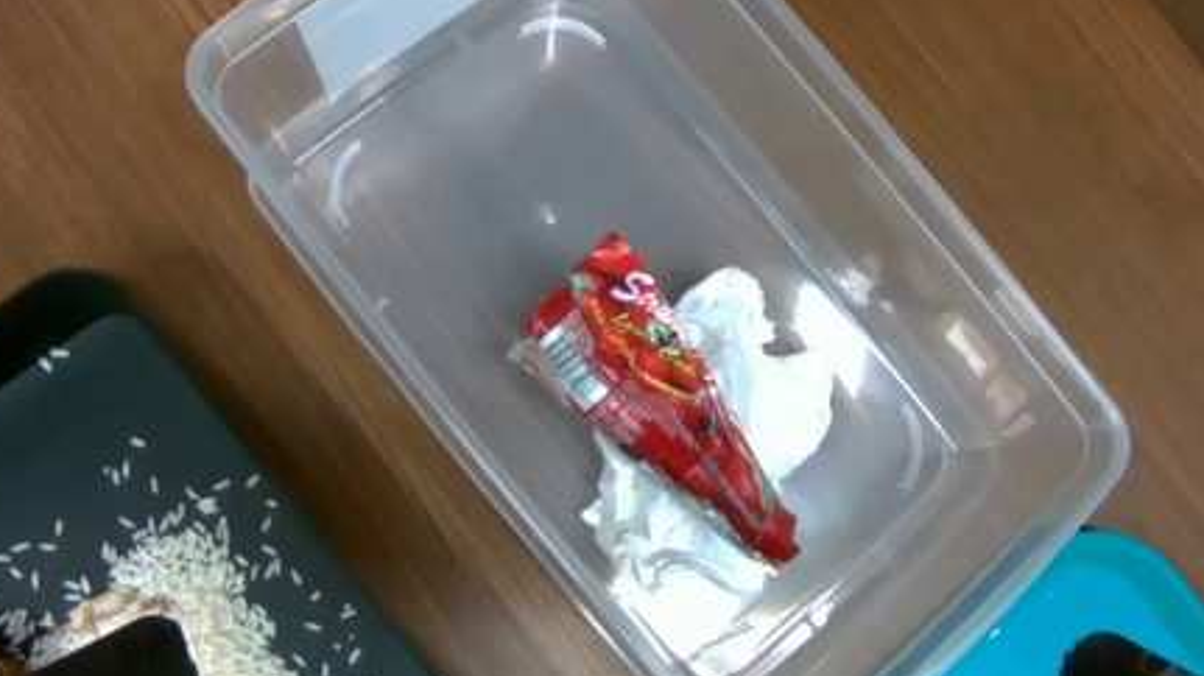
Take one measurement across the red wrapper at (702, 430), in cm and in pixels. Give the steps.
True size: about 12.4 cm
Edges: (559, 287), (795, 522)
Size in pixels = sqrt((795 - 559)^2 + (522 - 287)^2) = 333 px
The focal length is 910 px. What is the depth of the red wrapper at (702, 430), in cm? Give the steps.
Distance from the camera = focal length * true size / size in pixels = 910 * 12.4 / 333 = 33.9 cm
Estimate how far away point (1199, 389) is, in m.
0.449
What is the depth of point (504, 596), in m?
0.383
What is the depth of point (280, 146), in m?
0.373
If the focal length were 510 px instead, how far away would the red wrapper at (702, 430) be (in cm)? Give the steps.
Distance from the camera = focal length * true size / size in pixels = 510 * 12.4 / 333 = 19.0 cm
